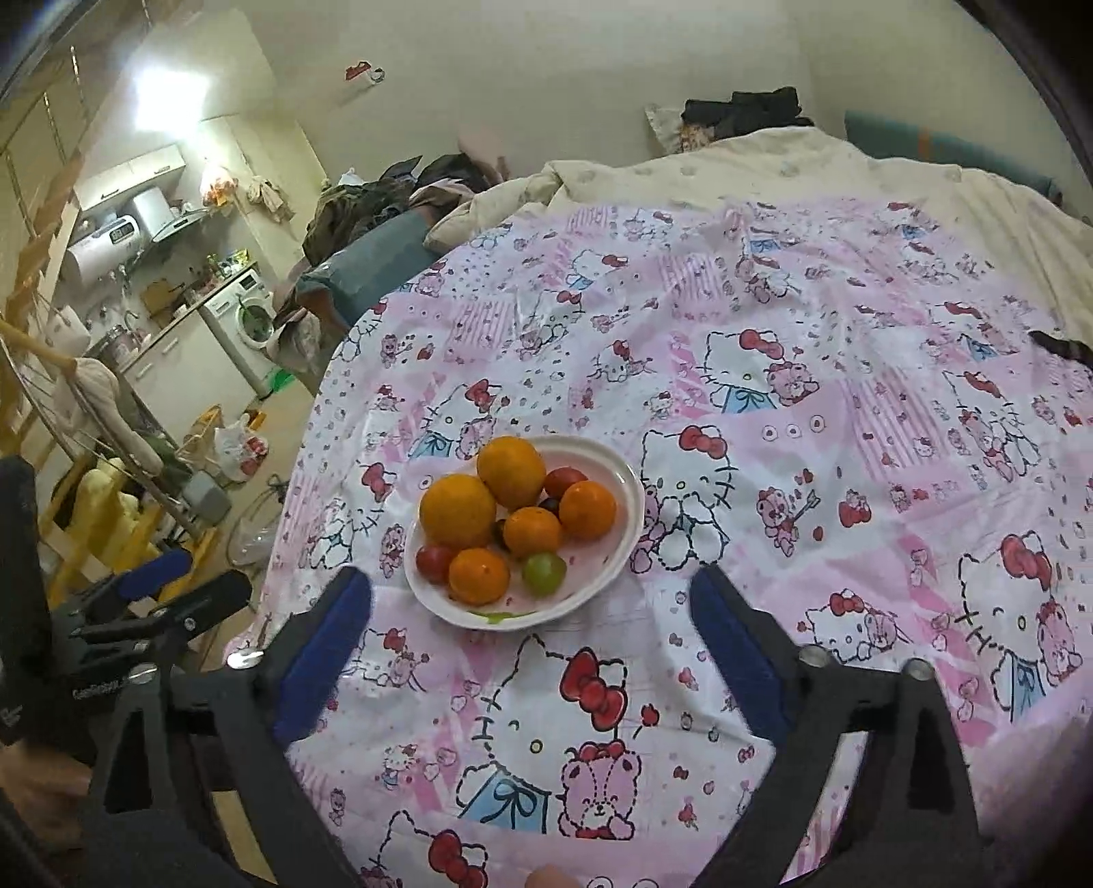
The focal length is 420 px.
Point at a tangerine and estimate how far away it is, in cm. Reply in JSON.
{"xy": [586, 510], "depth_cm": 30.3}
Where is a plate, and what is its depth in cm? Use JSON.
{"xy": [589, 584], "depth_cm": 27.1}
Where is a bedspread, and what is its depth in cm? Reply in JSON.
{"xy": [833, 405], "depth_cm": 28.8}
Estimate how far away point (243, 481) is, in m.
1.714
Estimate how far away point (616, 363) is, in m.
0.443
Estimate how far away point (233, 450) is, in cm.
166.5
